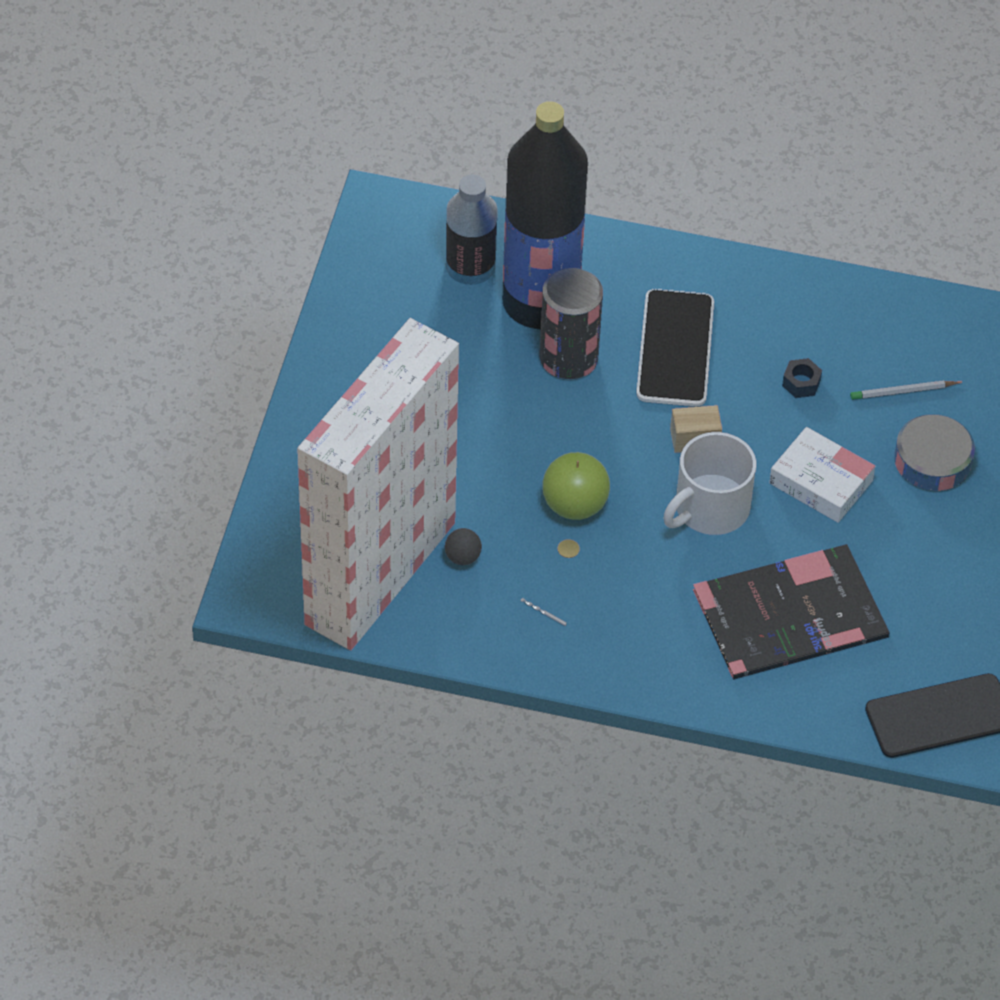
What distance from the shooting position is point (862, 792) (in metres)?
4.452

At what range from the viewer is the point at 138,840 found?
438.5 cm

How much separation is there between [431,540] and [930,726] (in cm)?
56.4

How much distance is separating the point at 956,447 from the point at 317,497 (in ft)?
2.467

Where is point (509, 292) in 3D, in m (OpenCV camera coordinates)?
(0.011, -0.233, 3.874)

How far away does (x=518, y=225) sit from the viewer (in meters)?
3.770

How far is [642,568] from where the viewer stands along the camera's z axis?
3702 millimetres

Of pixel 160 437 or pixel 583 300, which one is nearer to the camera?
pixel 583 300

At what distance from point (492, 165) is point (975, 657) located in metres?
1.661

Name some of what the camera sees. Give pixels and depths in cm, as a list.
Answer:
- block (693, 424): 377.2 cm
- pencil (901, 389): 384.6 cm

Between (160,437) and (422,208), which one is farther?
(160,437)

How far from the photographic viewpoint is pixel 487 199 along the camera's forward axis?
12.647ft

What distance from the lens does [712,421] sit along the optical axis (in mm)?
3775

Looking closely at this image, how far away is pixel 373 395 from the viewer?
3441 mm

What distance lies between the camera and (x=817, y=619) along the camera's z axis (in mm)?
3656

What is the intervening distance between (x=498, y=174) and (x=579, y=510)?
4.783ft

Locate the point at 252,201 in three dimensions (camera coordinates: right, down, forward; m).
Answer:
(-0.360, -0.434, 5.028)

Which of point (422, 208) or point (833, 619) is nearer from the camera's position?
point (833, 619)
